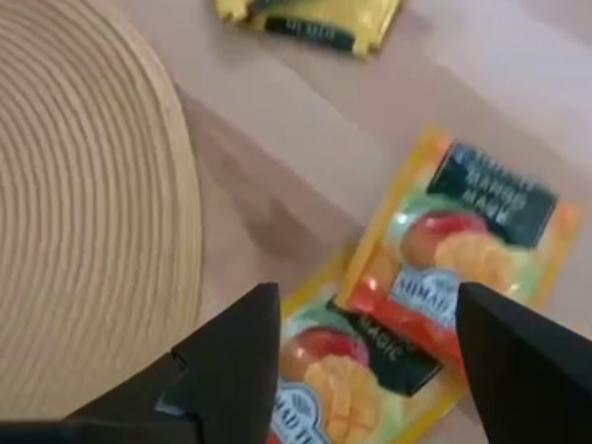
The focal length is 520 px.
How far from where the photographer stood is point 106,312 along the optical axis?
0.202m

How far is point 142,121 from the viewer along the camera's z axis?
0.230 meters

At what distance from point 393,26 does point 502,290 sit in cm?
12.4

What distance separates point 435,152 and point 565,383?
134 millimetres

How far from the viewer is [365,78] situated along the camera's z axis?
0.219 meters

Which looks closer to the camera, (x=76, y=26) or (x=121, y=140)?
(x=121, y=140)

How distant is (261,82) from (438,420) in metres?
0.152

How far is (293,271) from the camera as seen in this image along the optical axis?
0.636 feet

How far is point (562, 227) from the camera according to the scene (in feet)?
0.579

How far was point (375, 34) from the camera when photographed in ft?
0.723

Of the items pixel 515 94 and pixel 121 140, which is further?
pixel 121 140

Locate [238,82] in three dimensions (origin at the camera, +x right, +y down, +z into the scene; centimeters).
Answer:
(-2.5, -6.1, 23.1)

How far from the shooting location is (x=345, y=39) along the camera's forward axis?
0.735 ft

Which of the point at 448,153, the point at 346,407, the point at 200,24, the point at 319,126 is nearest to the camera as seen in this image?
the point at 346,407

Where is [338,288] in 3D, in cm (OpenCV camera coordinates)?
(1.5, 2.4, 18.5)

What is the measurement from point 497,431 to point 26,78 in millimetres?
255

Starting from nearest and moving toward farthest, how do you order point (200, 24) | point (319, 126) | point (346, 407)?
point (346, 407)
point (319, 126)
point (200, 24)

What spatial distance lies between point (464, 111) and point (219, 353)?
16.3cm

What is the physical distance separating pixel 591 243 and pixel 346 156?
0.309 ft

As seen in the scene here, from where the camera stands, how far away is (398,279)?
0.176 meters

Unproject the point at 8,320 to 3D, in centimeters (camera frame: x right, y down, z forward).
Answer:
(-11.1, 3.8, 20.9)

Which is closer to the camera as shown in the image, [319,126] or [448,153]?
[448,153]

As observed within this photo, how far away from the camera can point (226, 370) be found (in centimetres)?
6.9
